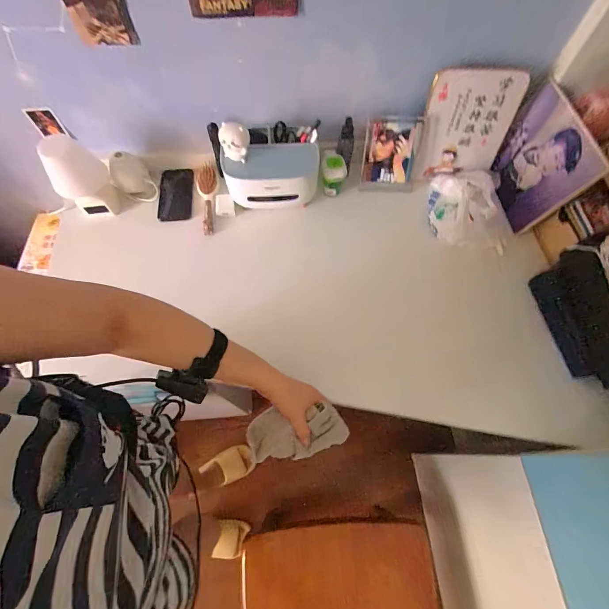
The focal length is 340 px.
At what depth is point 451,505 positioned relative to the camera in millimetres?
1131

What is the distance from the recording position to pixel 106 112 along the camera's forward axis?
759mm

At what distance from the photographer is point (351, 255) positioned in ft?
2.838

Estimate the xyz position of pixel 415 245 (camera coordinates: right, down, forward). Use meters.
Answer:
(0.272, -0.143, 0.827)

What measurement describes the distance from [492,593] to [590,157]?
1.099m

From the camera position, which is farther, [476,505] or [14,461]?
[476,505]

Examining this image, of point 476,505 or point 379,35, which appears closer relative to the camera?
point 379,35

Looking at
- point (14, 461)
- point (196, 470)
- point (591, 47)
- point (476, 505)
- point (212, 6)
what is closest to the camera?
point (14, 461)

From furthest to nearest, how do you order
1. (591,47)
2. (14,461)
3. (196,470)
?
(196,470) → (591,47) → (14,461)

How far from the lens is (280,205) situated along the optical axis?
77.2cm

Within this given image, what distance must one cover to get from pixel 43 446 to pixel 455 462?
1.251 m

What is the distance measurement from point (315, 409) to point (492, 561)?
0.934 meters

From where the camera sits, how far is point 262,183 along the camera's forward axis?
69.9 cm

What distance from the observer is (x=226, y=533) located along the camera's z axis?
115.0 cm

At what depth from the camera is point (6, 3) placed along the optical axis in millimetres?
574

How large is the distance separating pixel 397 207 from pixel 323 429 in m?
0.553

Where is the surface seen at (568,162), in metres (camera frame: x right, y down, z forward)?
(0.522, -0.280, 0.669)

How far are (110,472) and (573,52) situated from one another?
992mm

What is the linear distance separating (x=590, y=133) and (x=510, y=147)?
0.143 meters

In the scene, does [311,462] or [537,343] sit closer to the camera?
[537,343]

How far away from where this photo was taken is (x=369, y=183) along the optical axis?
0.818m

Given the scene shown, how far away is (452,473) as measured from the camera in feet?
3.839

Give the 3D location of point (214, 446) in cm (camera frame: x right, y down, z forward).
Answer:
(-33.2, 52.1, 124.3)
